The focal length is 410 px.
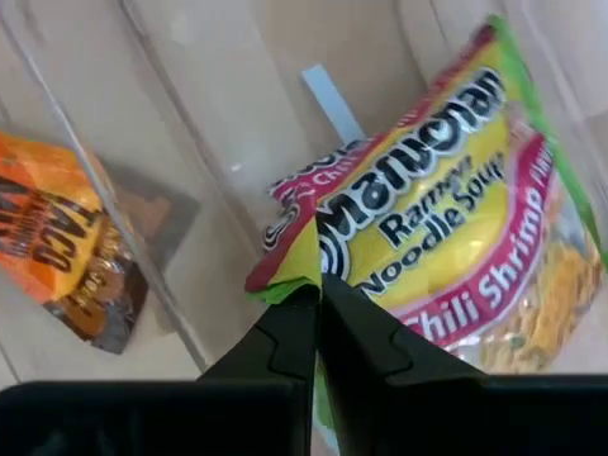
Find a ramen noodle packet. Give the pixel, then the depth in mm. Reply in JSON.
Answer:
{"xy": [451, 203], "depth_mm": 122}

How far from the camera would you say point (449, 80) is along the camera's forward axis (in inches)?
5.26

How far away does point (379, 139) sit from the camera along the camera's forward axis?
0.417 ft

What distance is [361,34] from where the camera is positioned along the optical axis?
0.174 metres

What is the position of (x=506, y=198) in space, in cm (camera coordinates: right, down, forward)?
(6.2, -0.9, 13.0)

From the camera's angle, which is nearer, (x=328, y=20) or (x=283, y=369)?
(x=283, y=369)

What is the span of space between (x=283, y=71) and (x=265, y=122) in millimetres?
23

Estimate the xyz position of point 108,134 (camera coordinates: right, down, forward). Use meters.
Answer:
(-0.087, -0.042, 0.179)

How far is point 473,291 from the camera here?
4.88 inches

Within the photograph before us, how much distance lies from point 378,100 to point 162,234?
0.110 m

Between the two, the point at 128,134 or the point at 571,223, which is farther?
the point at 128,134

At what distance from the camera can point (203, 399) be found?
34 mm

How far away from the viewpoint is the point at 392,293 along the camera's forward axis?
0.376 feet

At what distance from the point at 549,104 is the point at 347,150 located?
101 mm

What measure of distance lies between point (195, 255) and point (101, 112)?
0.076 meters

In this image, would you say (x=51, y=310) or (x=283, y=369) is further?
(x=51, y=310)

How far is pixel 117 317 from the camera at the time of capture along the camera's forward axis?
0.594 ft

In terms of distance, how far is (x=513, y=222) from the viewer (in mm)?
130
